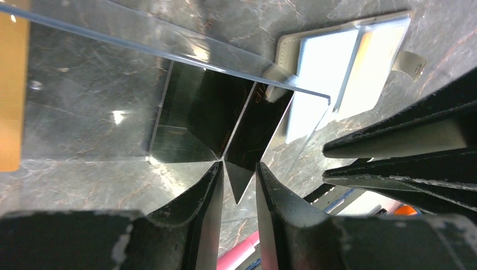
Input: After mirroring the image top-to-bottom, is the pale orange-gold card at <14, 25> on the right or left side?
Output: Left
Input: From the viewpoint of someone facing the lens, which side is the pale orange-gold card at <14, 25> on when compared to the pink tube at <235, 256>, left or right?
Output: Right
Input: Should the photographer's focus distance for the pink tube at <235, 256> be set farther or nearer compared with that for the pale orange-gold card at <14, 25>?
Output: Farther
